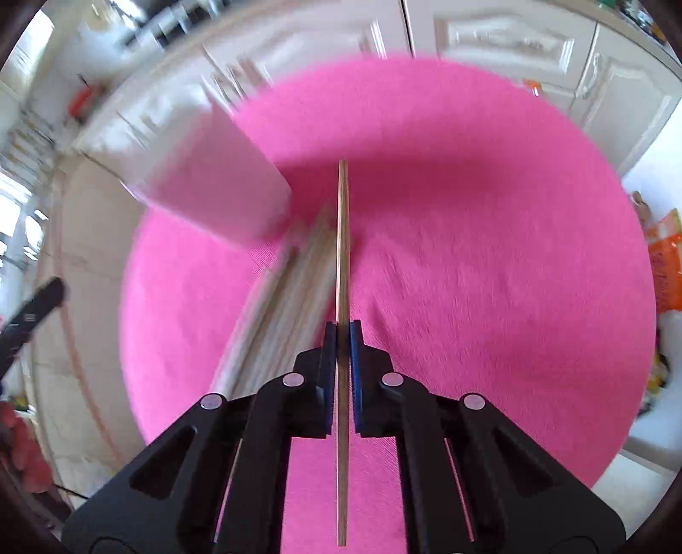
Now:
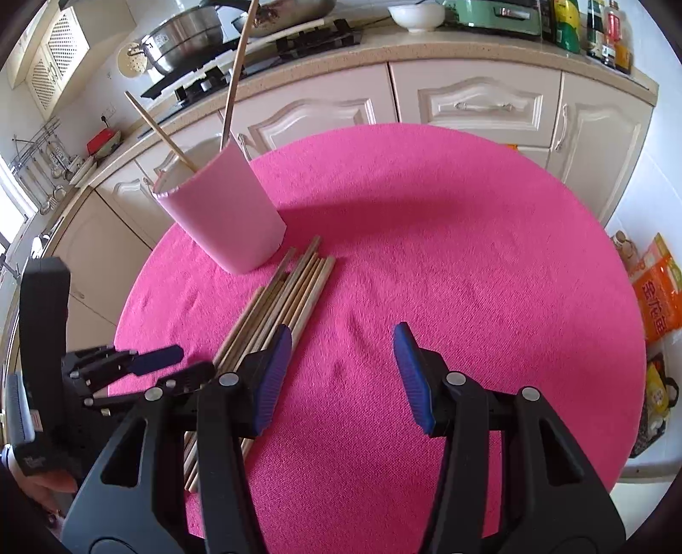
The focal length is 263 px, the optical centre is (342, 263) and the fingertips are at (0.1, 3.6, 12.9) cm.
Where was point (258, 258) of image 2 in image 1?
[259, 228]
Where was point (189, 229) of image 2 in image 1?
[178, 215]
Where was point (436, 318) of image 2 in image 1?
[466, 316]
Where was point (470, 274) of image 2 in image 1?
[505, 265]
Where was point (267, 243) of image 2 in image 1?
[269, 212]
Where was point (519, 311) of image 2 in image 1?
[549, 312]
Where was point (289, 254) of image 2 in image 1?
[296, 224]
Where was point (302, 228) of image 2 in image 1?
[309, 189]
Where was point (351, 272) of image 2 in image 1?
[371, 252]
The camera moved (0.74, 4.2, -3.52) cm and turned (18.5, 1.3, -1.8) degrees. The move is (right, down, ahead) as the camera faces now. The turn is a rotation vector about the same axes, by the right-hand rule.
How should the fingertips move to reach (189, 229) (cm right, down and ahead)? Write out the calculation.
Match in image 1: (178, 215)
Lens distortion: large, but it mostly cancels out here
With the camera's turn undone = (178, 215) rotated by (-18.5, -1.3, 1.8) degrees = (171, 295)
Parallax in y = 295 - 229 = 66 px
Pixels from centre = 295 - 263 = 32 px
Depth = (focal length · move down - pixels from centre · move ahead) / parallax = (263 · 4.2 - 32 · (-3.52)) / 66 = (1104.6 - (-112.64)) / 66 = 1217.24 / 66 = 18.4 cm
Right of the camera ≈ -12.3 cm
Down from the camera ≈ -2.6 cm
From the fingertips = (right, down, depth) - fingertips = (-12.3, -2.6, 18.4) - (0.1, 3.6, 12.9) = (-12.4, -6.2, 5.5) cm
Would the fingertips close on that exact spot? no
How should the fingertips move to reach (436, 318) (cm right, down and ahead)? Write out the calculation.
Match in image 1: (466, 316)
Lens distortion: small
With the camera's turn undone = (466, 316) rotated by (-18.5, -1.3, 1.8) degrees = (471, 418)
Parallax in y = 418 - 318 = 100 px
Pixels from centre = 418 - 263 = 155 px
Depth = (focal length · move down - pixels from centre · move ahead) / parallax = (263 · 4.2 - 155 · (-3.52)) / 100 = (1104.6 - (-545.6)) / 100 = 1650.2 / 100 = 16.5 cm
Right of the camera ≈ 6.3 cm
Down from the camera ≈ 3.7 cm
From the fingertips = (right, down, depth) - fingertips = (6.3, 3.7, 16.5) - (0.1, 3.6, 12.9) = (6.2, 0.1, 3.6) cm
Would the fingertips close on that exact spot? no
